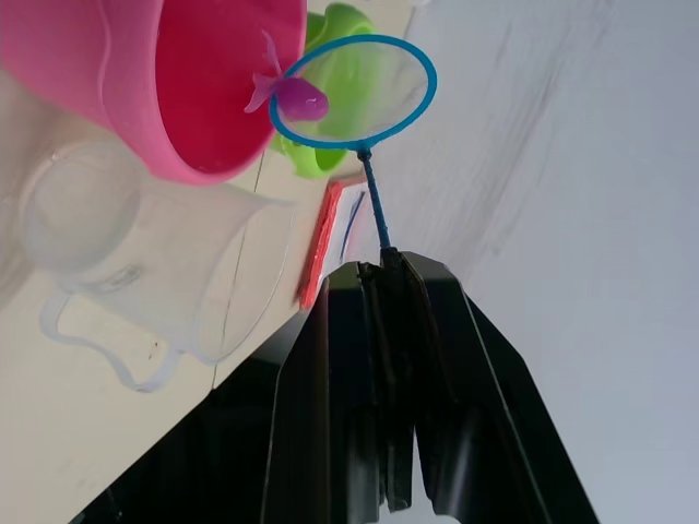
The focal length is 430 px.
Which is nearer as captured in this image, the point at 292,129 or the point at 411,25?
the point at 292,129

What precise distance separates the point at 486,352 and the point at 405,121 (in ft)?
0.446

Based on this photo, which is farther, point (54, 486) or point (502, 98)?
point (502, 98)

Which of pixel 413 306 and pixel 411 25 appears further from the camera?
pixel 411 25

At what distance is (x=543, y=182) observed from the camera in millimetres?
722

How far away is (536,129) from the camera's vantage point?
70.4 centimetres

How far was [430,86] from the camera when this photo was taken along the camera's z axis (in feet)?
0.610

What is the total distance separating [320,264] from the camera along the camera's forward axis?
0.679m

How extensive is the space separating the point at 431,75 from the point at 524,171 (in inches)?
23.78

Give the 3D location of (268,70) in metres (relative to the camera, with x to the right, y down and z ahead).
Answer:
(-0.038, -0.090, 0.207)

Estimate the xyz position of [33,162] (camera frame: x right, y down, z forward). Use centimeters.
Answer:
(-14.9, -4.5, 20.4)

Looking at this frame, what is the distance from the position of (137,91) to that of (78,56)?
24mm

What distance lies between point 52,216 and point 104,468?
0.859ft

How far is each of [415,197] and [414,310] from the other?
0.743 m

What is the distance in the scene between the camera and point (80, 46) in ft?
0.422

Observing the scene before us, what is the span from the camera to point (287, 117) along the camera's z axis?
18.8cm

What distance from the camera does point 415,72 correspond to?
19.0 centimetres

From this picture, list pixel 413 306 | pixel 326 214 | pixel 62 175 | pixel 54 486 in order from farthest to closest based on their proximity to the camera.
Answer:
pixel 326 214, pixel 54 486, pixel 62 175, pixel 413 306

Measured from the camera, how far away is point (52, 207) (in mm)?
220

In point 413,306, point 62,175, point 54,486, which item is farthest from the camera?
point 54,486

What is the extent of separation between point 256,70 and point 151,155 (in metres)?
0.085

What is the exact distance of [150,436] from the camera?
1.416 ft

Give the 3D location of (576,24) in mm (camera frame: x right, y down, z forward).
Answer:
(352, -356, 652)
